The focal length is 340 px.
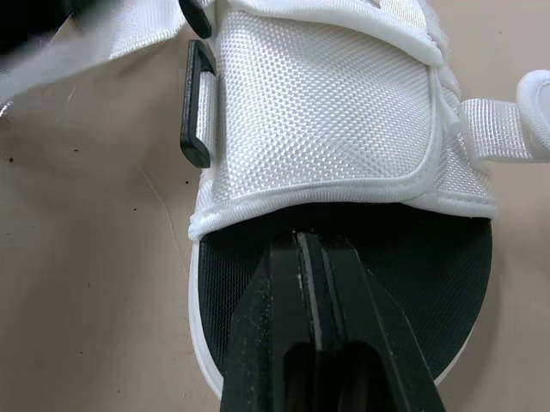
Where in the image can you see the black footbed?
(257, 257)

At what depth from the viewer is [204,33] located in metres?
0.113

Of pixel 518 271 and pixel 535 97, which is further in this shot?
pixel 518 271

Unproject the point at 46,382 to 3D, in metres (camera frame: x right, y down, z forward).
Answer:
(-0.063, 0.049, 0.094)

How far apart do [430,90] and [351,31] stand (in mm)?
33

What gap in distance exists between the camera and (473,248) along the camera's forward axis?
4.51 inches

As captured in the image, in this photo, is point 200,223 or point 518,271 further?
point 518,271

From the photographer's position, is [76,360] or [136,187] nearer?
[76,360]

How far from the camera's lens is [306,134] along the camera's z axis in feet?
0.295

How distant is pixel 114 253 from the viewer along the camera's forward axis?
0.117 metres

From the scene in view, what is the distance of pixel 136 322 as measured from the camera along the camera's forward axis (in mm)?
104

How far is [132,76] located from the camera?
6.65 inches

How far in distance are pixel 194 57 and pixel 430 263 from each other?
0.099m

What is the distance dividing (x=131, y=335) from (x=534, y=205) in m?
0.166

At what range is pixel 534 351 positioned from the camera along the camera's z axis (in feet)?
0.349

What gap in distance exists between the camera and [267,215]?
3.92 inches

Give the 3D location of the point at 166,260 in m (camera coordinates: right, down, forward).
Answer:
(-0.036, 0.018, 0.116)

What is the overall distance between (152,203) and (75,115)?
0.209 feet
